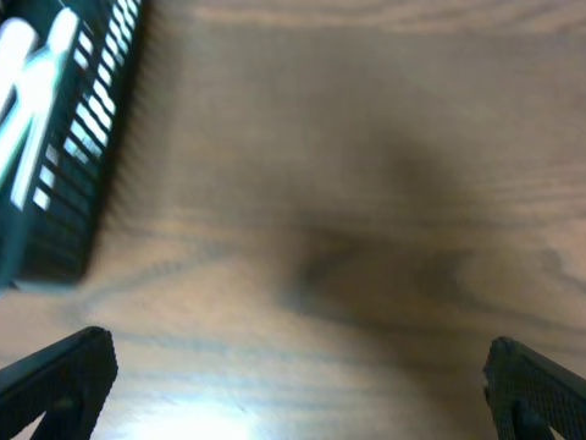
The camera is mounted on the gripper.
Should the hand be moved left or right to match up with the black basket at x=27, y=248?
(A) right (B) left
(B)

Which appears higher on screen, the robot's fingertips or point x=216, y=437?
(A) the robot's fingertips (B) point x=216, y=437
(A)

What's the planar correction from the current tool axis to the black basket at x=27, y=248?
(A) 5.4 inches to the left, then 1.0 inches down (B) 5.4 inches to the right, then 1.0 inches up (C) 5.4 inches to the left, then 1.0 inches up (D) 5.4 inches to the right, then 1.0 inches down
(A)

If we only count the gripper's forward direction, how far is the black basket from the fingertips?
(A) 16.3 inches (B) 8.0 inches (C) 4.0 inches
(C)

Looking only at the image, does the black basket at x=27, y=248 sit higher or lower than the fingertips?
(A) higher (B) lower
(A)

